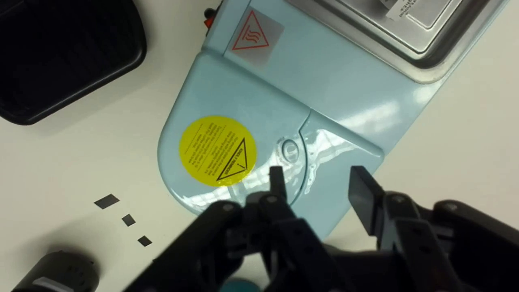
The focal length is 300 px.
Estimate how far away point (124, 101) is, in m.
0.437
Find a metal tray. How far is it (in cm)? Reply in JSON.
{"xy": [420, 43], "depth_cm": 22.9}
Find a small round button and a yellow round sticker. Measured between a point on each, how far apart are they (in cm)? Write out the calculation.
Small round button: pixel (290, 149), depth ≈ 24.2 cm
Yellow round sticker: pixel (219, 152), depth ≈ 24.5 cm
Gap in the image plane ≈ 5.9 cm
Depth gap = 24.5 − 24.2 = 0.3 cm
Total distance = √(gap in the image plane² + depth gap²) = √(5.9² + 0.3²) = 5.9 cm
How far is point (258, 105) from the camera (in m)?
0.230
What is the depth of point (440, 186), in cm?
50.1
